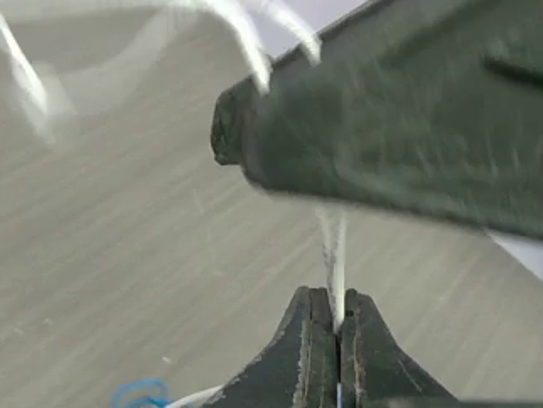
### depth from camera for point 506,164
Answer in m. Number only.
0.091

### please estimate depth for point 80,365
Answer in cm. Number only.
49.7

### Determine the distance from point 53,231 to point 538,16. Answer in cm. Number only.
52.2

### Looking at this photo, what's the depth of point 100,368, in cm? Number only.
49.9

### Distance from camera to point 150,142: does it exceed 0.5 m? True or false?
True.

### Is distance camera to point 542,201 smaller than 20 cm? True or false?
True.

